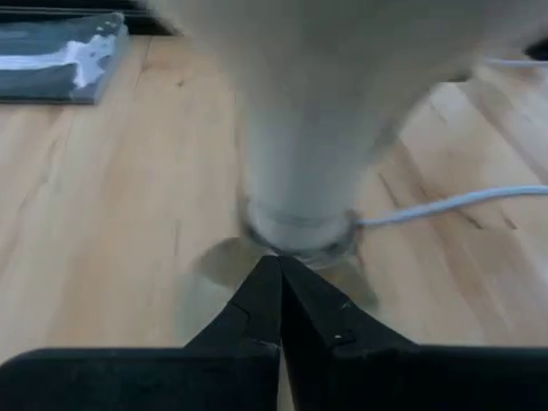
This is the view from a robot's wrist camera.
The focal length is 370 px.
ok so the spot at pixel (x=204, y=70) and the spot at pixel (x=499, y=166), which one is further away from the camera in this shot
The spot at pixel (x=204, y=70)

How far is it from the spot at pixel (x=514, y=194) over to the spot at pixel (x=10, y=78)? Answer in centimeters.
41.5 centimeters

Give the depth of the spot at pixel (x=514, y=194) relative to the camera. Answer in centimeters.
26.8 centimeters

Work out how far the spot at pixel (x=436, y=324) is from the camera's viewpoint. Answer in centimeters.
19.1 centimeters

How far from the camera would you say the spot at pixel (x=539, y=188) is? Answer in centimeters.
27.5 centimeters

